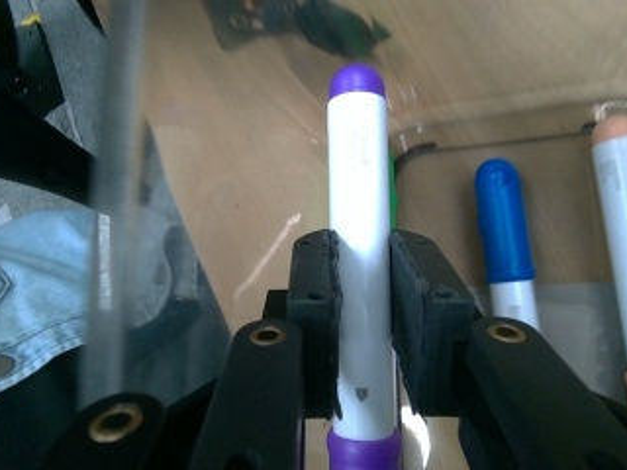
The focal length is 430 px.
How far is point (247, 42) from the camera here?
230 mm

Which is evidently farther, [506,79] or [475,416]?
[506,79]

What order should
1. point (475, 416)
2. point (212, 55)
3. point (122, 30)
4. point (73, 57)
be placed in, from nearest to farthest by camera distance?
point (475, 416) < point (212, 55) < point (122, 30) < point (73, 57)

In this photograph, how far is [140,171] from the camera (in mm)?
249

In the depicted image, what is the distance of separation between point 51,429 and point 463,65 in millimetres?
273

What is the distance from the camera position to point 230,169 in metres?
0.225

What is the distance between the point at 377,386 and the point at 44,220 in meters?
0.338

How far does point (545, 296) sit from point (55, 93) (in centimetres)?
129.0

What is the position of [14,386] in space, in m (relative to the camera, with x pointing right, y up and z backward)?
(-0.156, -0.079, -0.225)

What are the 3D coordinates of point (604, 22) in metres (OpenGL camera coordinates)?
(0.118, 0.087, -0.169)

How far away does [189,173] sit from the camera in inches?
9.21

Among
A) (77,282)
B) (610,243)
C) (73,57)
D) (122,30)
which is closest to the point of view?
(610,243)

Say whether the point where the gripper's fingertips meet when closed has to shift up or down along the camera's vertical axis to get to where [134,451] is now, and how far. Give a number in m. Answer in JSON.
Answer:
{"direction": "down", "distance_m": 0.020}

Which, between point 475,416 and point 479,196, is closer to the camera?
point 475,416

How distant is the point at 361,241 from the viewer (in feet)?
0.338

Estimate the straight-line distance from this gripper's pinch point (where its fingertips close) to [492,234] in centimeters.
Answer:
7.1

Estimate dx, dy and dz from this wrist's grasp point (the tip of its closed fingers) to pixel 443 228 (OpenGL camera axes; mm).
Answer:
(44, 10, -70)

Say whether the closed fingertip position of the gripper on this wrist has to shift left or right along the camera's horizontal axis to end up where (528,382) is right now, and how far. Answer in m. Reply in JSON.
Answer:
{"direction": "right", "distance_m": 0.018}

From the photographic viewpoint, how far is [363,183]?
0.107m

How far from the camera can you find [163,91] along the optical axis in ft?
0.808

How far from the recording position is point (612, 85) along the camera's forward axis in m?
0.165

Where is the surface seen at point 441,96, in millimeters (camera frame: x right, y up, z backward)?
(58, 62, -191)

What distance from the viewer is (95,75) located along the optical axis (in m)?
1.129

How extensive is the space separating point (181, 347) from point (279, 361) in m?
0.183

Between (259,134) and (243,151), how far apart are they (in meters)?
0.012

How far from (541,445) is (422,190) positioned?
0.148 m
